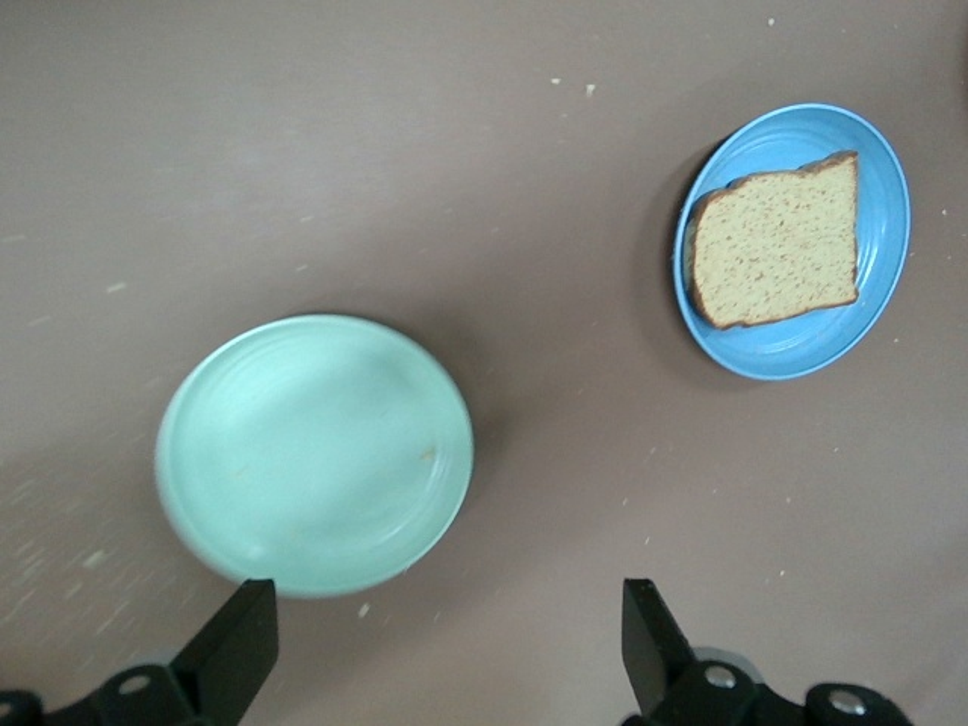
Is the robot hand farther left than the blue plate at pixel 791,136? yes
Determine whether a 70 centimetres forward translation of the gripper leaves the fingertips short of the point level with the bread slice. no
Which side should the gripper move toward to decrease its distance from the bread slice? right
